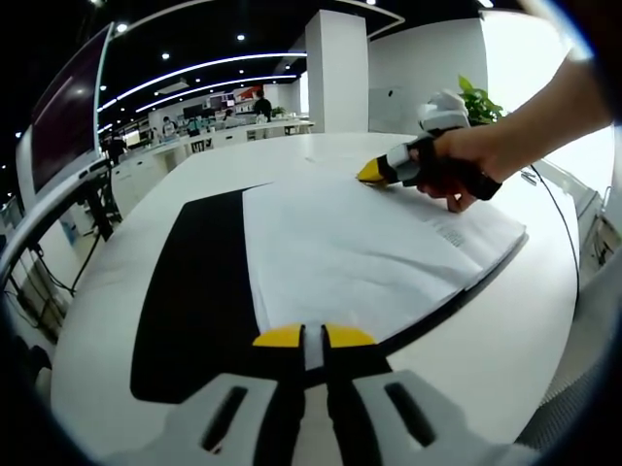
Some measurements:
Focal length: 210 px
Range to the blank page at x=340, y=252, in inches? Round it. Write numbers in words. seven inches
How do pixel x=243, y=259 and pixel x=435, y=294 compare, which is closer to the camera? pixel x=435, y=294
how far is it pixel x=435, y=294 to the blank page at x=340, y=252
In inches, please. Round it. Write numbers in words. four inches
